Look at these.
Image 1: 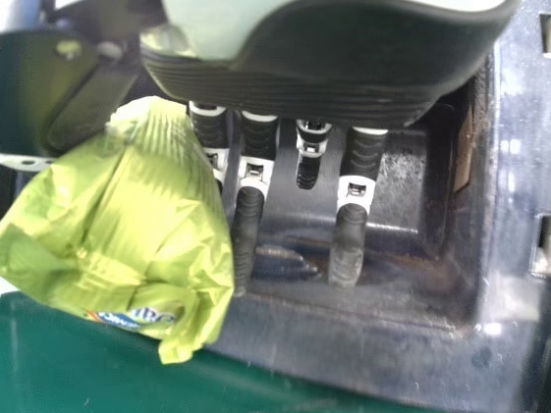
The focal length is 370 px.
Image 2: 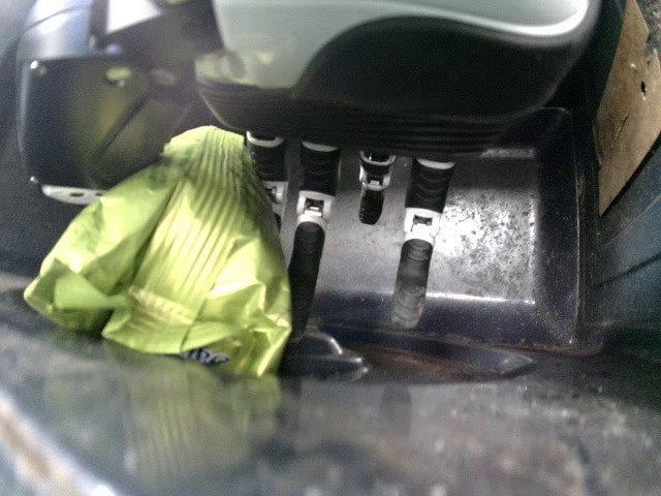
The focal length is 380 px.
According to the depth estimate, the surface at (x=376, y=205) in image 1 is 43.8 centimeters from the camera.
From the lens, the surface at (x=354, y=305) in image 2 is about 31.8 centimeters away.
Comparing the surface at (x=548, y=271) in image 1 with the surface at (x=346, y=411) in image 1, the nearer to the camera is the surface at (x=548, y=271) in image 1.
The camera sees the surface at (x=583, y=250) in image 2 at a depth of 23.4 centimeters.
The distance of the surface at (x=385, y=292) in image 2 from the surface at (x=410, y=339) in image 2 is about 6.0 centimeters.
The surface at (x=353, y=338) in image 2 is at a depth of 27.8 centimeters.
